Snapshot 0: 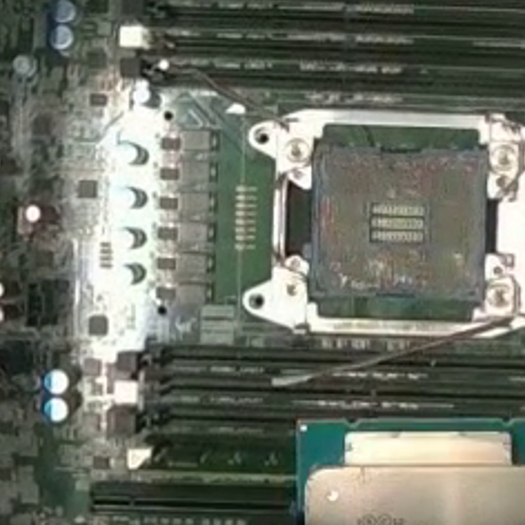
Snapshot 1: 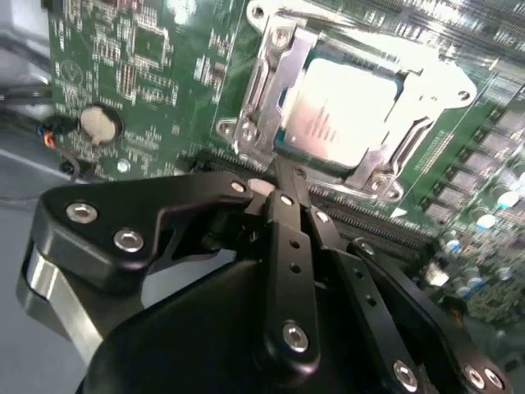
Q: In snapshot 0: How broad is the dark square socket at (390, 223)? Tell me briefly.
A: roughly 58 mm
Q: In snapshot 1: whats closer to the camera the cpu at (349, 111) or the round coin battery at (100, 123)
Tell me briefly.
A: The cpu.
